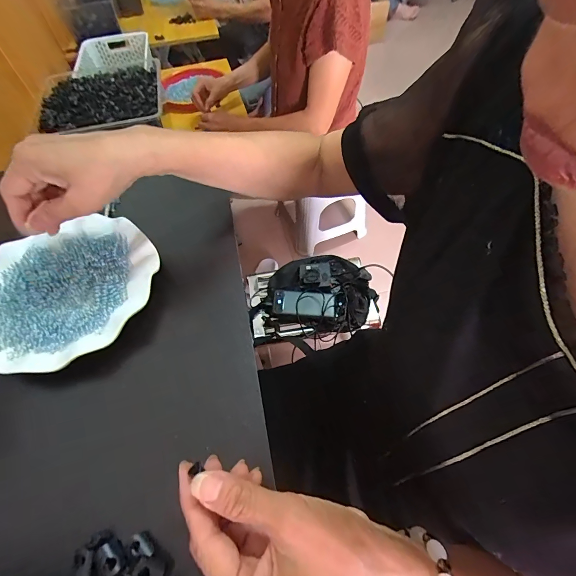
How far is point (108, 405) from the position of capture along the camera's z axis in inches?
12.65

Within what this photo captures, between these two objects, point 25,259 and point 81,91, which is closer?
point 25,259

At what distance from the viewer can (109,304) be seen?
31.9 cm

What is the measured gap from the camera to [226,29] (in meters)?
1.232

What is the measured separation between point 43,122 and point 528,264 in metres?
0.918

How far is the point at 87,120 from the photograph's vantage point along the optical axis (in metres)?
0.729

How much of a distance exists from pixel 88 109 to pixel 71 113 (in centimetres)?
3.8

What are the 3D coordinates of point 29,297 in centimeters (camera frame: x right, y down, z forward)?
(-25.9, 1.0, 32.2)

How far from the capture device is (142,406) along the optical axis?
33.4 centimetres

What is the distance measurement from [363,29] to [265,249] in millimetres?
753

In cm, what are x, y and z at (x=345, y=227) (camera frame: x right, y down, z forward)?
(21.4, -22.5, 119.8)

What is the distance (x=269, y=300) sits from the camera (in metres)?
0.785

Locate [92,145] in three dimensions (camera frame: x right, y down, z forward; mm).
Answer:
(-161, -118, 264)

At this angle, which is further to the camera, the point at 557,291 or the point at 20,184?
the point at 20,184

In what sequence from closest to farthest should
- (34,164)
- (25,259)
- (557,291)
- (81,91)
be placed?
(557,291)
(34,164)
(25,259)
(81,91)

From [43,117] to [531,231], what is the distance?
0.928 metres

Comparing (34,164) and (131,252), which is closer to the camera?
(34,164)

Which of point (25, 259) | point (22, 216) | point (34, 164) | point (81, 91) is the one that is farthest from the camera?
point (81, 91)

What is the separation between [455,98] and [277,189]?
0.718 feet

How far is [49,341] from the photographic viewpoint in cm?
29.8

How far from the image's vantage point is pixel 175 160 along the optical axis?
305 mm

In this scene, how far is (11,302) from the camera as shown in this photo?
319mm
